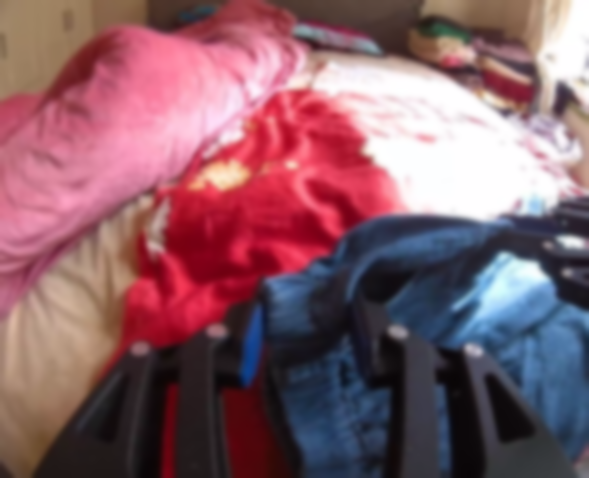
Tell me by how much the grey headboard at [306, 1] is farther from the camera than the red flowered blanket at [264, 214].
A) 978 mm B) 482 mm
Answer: A
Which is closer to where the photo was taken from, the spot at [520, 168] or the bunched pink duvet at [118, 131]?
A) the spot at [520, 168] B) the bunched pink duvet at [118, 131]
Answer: B
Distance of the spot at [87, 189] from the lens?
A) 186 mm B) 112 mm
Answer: A
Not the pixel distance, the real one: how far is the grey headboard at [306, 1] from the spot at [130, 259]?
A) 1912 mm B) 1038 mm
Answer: A
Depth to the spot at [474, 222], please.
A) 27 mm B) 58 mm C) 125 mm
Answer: C
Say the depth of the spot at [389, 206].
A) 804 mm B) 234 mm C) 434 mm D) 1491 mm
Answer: B
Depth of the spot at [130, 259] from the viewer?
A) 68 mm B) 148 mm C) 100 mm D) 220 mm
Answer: D
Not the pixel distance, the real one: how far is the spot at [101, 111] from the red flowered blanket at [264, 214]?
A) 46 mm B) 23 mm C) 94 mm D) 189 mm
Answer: D
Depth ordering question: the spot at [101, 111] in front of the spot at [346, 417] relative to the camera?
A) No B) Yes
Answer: A
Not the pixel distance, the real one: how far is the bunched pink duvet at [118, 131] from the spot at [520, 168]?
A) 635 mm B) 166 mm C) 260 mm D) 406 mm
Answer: A
